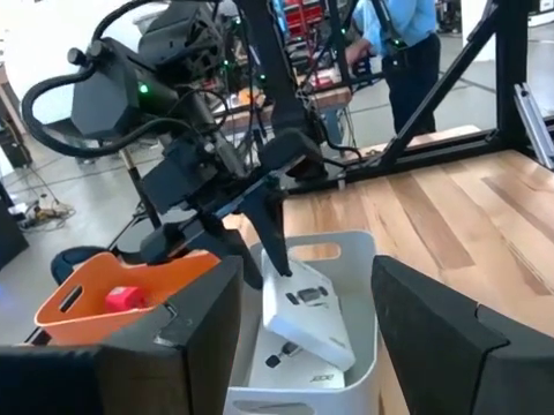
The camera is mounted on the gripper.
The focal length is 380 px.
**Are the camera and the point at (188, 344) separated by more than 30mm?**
yes

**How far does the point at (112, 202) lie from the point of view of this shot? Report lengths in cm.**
387.5cm

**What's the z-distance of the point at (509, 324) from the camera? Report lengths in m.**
0.064m

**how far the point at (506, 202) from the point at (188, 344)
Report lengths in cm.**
56.4cm

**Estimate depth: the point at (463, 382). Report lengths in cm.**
6.1cm

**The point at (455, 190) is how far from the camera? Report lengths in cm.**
58.4cm

